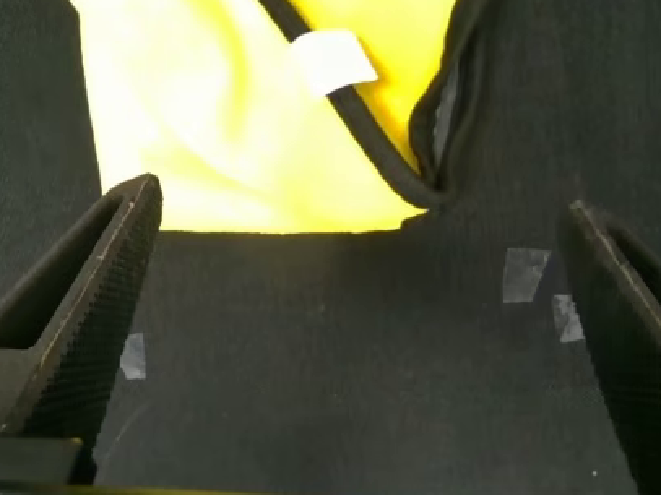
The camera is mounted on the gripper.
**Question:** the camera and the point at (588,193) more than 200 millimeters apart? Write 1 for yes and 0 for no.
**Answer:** 1

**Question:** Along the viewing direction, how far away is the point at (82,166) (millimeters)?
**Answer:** 241

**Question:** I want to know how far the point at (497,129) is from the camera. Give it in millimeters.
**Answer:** 237

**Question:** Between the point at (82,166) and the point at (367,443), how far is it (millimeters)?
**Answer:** 203

